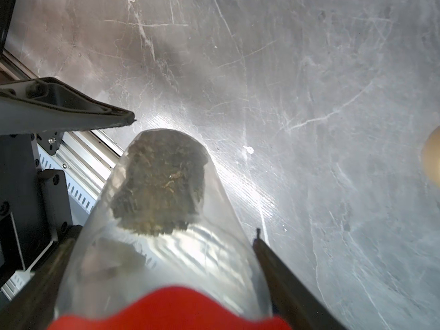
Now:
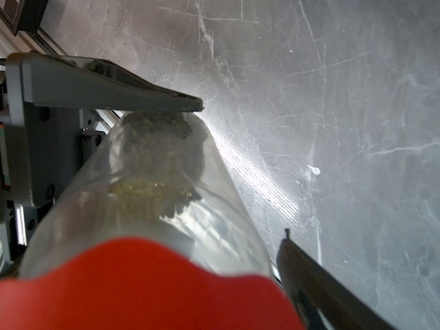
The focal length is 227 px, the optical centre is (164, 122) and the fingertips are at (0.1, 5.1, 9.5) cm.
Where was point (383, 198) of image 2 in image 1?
[305, 166]
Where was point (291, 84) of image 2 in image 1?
[220, 75]
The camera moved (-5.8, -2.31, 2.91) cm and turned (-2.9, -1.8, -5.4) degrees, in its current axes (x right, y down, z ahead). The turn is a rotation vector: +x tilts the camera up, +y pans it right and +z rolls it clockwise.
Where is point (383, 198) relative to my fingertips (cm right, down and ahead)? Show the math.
Same point in image 1: (305, 166)
Lens distortion: small
With the camera's turn undone = (305, 166) rotated by (2.9, 1.8, 5.4) degrees = (309, 168)
Disparity in x = 309 − 383 = -74 px
Pixels from centre = 309 − 164 = 145 px
Depth = (focal length × move right − pixels from centre × move ahead) ÷ disparity = (227 × (-5.8) − 145 × 2.91) ÷ (-74) = (-1316.6 − 421.95) ÷ (-74) = -1738.55 ÷ (-74) = 23.5 cm
Right of the camera ≈ 22.7 cm
Down from the camera ≈ 7.3 cm
From the fingertips = (right, down, depth) − fingertips = (22.7, 7.3, 23.5) − (0.1, 5.1, 9.5) = (22.6, 2.2, 14.0) cm
If I closed now, would that point be between the fingertips? no
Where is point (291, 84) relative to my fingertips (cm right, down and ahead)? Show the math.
Same point in image 1: (220, 75)
Lens distortion: small
With the camera's turn undone = (220, 75) rotated by (2.9, 1.8, 5.4) degrees = (233, 68)
Disparity in x = 233 − 291 = -58 px
Pixels from centre = 233 − 164 = 69 px
Depth = (focal length × move right − pixels from centre × move ahead) ÷ disparity = (227 × (-5.8) − 69 × 2.91) ÷ (-58) = (-1316.6 − 200.79) ÷ (-58) = -1517.39 ÷ (-58) = 26.2 cm
Right of the camera ≈ 14.7 cm
Down from the camera ≈ -4.1 cm
From the fingertips = (right, down, depth) − fingertips = (14.7, -4.1, 26.2) − (0.1, 5.1, 9.5) = (14.6, -9.2, 16.7) cm
If I closed now, would that point be between the fingertips? no
